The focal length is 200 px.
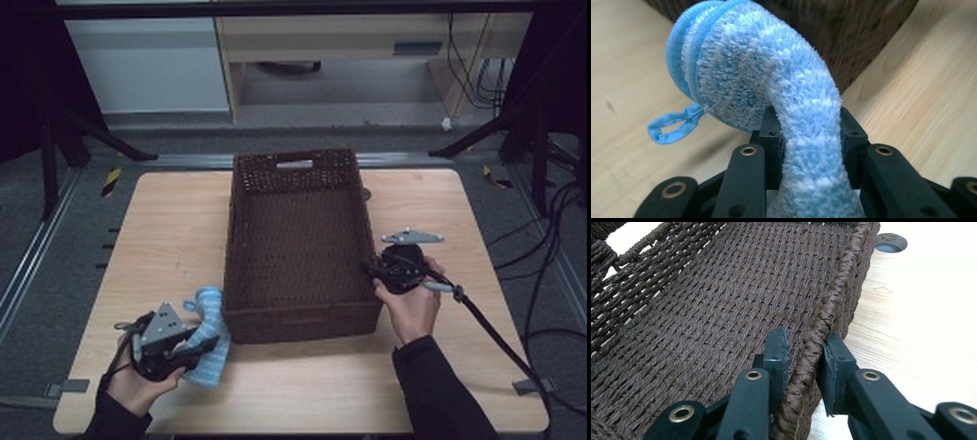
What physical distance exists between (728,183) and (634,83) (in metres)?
0.218

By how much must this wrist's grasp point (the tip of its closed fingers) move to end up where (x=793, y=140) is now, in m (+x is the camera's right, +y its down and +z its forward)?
(-0.006, 0.004, -0.039)

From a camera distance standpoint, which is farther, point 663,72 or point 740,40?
point 663,72

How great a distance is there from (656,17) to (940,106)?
36.8 cm

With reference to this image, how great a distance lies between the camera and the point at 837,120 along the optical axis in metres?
0.081

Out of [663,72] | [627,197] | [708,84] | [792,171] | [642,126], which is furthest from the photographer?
[663,72]

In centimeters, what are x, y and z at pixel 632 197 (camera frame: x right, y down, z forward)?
(-11.7, 6.8, 15.1)

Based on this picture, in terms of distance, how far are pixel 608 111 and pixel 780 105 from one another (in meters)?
0.204

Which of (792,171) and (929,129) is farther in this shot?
(929,129)

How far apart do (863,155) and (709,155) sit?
13.5 centimetres

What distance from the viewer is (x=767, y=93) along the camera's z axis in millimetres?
88

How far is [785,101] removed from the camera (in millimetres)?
79

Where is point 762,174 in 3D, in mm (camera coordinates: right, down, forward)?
(-7, 20, 60)

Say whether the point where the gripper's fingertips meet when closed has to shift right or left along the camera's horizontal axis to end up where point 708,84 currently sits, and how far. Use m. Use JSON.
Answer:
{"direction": "left", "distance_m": 0.046}

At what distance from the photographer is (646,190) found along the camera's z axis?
154 millimetres

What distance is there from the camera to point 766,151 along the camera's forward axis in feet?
0.245

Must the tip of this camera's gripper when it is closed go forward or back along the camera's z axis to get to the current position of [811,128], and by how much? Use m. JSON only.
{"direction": "back", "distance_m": 0.039}

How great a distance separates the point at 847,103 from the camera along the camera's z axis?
0.660ft

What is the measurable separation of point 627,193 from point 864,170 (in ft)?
0.579

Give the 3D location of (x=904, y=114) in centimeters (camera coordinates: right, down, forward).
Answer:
(12.0, 0.6, 19.5)

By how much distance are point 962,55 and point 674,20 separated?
14.53 inches

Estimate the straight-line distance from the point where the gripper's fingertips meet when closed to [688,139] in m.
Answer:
0.117

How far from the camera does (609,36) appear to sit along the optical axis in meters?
0.251

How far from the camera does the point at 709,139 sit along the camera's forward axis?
0.178m

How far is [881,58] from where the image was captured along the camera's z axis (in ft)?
0.779

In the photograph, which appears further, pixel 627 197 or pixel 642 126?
pixel 642 126

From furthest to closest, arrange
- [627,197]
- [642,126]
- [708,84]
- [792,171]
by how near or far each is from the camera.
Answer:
[642,126] > [627,197] > [708,84] > [792,171]
